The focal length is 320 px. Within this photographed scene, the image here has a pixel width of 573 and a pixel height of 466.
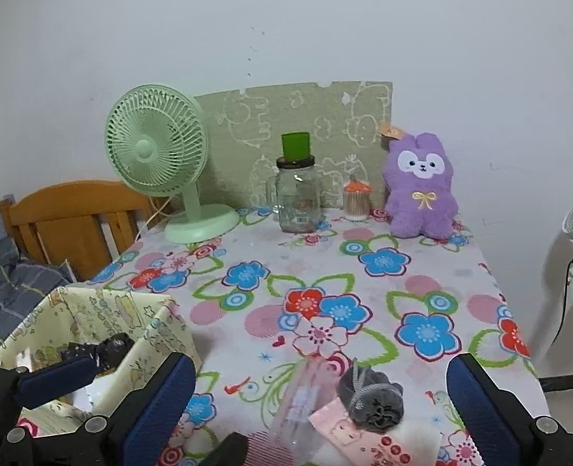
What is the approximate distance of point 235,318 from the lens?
1.355 feet

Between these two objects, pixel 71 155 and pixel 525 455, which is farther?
pixel 71 155

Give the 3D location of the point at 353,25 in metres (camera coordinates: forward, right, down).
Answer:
(0.558, 0.125, -0.432)

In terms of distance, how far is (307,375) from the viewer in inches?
12.25

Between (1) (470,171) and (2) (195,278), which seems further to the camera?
(1) (470,171)

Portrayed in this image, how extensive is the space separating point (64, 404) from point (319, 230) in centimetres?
52.4

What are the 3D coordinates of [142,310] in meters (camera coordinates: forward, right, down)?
(0.309, -0.153, 0.077)

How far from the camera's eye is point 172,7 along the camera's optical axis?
607mm

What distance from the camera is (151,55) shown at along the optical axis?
2.208ft

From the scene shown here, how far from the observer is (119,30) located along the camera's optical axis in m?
0.65

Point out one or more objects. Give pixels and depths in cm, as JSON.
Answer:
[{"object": "fabric bin", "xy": [150, 327], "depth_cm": 25.9}, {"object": "towel", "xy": [406, 463], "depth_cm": 18.6}]

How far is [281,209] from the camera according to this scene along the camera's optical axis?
61.3 cm

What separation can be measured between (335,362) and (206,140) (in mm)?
419

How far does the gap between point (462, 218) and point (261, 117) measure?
516mm

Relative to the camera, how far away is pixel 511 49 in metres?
0.48

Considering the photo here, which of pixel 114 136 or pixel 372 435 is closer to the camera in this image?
pixel 372 435

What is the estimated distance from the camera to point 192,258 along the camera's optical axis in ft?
1.90

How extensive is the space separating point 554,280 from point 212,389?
2.922 feet
